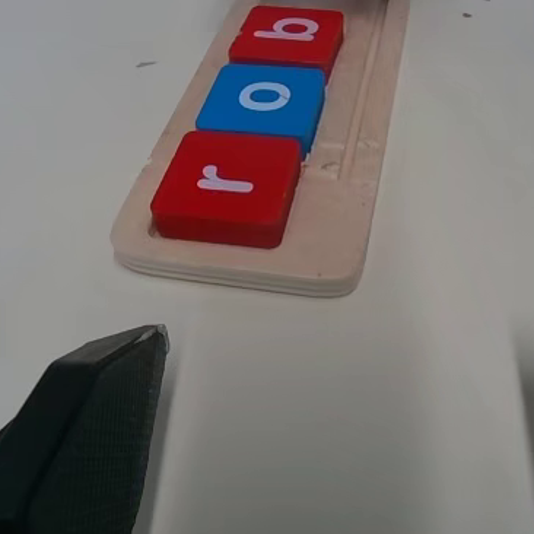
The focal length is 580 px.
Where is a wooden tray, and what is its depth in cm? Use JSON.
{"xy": [318, 260], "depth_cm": 12.9}
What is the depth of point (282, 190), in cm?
12.8
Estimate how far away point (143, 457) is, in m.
0.091
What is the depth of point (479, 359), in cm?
12.0
